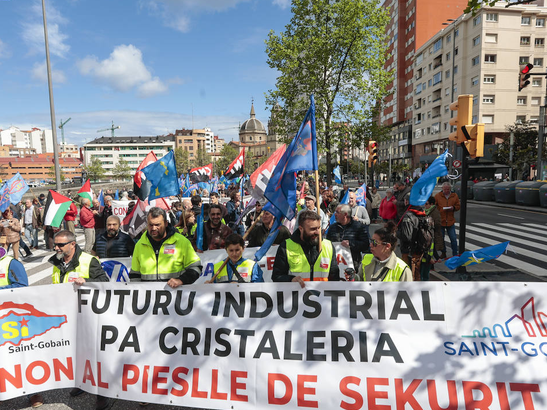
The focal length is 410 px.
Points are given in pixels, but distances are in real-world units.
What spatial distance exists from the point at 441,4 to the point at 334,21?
52.1 meters

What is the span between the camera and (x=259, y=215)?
7.11 meters

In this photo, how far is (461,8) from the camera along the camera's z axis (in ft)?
213

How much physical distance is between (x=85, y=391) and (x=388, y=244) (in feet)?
10.4

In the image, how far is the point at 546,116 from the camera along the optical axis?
42849 millimetres

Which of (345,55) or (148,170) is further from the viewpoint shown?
(345,55)

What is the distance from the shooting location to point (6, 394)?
12.0 ft

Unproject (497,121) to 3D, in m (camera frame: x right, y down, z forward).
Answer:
(27.26, -10.03, 50.83)

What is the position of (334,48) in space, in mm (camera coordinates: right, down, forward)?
(3141, -8085, 21628)

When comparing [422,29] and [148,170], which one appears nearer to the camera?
[148,170]

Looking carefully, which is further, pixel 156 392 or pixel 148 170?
pixel 148 170

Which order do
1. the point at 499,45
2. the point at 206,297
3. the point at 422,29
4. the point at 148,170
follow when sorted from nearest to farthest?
the point at 206,297
the point at 148,170
the point at 499,45
the point at 422,29

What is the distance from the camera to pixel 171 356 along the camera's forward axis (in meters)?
3.46

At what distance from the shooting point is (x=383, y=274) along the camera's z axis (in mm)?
3895

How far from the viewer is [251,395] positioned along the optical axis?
3.24m

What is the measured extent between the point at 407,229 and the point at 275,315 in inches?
151

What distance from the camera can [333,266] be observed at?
14.5ft

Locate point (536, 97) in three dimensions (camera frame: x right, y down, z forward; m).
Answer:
(32.17, -13.03, 51.29)

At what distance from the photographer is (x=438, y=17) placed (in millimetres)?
64178

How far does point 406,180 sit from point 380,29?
35.8m

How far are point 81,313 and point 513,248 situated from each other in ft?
37.2

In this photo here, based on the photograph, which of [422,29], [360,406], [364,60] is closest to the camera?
[360,406]

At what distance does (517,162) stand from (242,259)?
37194mm
